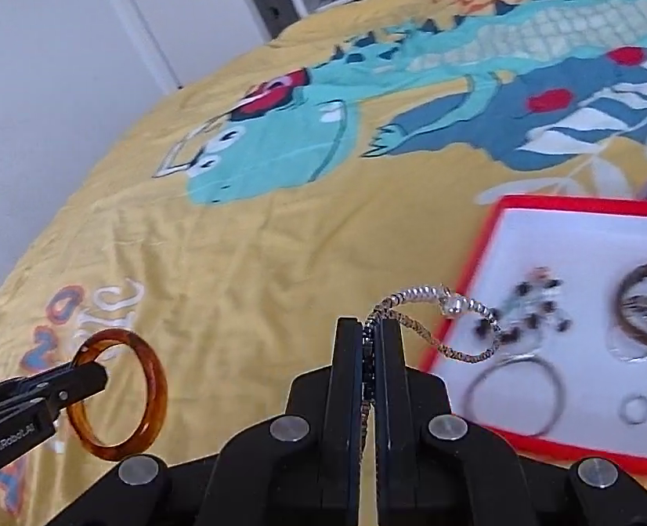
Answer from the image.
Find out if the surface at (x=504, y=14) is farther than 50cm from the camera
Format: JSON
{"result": true}
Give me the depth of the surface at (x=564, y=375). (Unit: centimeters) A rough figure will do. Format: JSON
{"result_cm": 30}
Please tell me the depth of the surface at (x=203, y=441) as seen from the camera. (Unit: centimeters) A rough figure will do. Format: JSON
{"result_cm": 41}
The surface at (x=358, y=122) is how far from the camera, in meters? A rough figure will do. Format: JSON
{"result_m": 0.70}
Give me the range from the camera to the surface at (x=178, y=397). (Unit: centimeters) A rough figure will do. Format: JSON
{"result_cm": 46}
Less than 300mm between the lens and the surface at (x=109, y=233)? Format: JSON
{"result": false}
